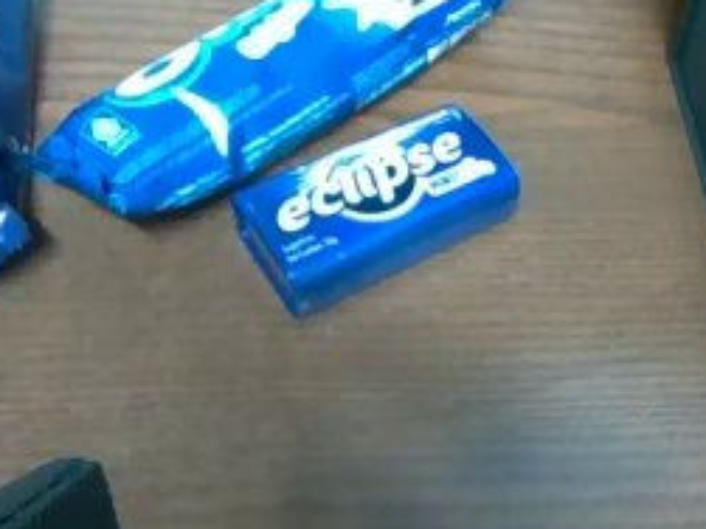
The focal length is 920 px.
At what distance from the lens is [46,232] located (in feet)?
0.96

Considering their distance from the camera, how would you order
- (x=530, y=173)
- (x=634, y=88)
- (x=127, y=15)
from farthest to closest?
(x=127, y=15), (x=634, y=88), (x=530, y=173)

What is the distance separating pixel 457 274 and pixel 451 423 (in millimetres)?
50

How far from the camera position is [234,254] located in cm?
28.4

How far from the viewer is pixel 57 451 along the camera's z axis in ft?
0.81

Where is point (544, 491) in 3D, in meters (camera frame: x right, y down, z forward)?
(0.049, 0.058, 0.235)

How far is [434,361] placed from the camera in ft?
0.85

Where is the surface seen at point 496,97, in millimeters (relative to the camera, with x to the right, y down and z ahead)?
(52, -61, 326)

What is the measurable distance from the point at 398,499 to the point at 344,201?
3.31 inches

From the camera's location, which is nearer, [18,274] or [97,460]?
[97,460]

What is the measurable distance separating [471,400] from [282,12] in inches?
5.26

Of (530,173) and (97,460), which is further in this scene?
(530,173)

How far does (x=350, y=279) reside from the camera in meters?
0.27

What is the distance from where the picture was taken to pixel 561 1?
1.189ft

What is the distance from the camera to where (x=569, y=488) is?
0.23 m

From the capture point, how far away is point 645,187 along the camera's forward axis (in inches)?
11.73

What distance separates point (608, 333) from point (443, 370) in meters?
0.05

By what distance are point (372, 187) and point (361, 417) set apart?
2.60 inches

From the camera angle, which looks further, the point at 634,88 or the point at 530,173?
the point at 634,88

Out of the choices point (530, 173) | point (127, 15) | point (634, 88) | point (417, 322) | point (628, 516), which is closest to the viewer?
point (628, 516)

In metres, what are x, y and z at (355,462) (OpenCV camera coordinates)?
(0.002, 0.050, 0.242)

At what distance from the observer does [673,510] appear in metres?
0.23

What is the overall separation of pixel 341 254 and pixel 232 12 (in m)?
0.14
